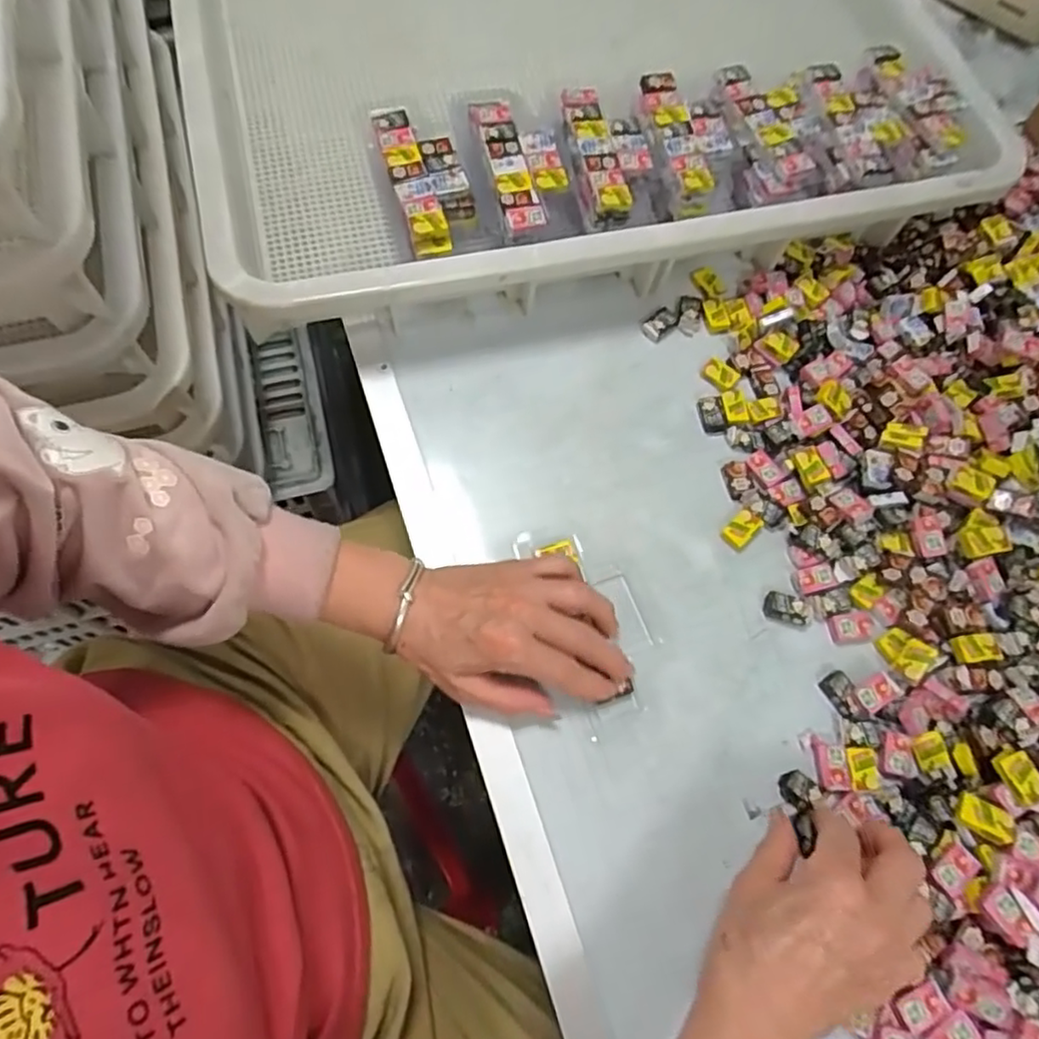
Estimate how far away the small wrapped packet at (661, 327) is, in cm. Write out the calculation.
Opposite edges: (645, 337), (675, 311)
Actual size ≈ 3.1 cm
Size in pixels = √((675 - 645)² + (337 - 311)²) = 40 px
Focal length ≈ 660 px
Distance = focal length · actual size / size in pixels = 660 · 3.1 / 40 = 51.1 cm
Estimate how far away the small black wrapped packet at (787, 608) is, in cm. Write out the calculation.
Opposite edges: (763, 602), (813, 616)
Actual size ≈ 3.5 cm
Size in pixels = √((813 - 763)² + (616 - 602)²) = 52 px
Distance = focal length · actual size / size in pixels = 660 · 3.5 / 52 = 44.4 cm
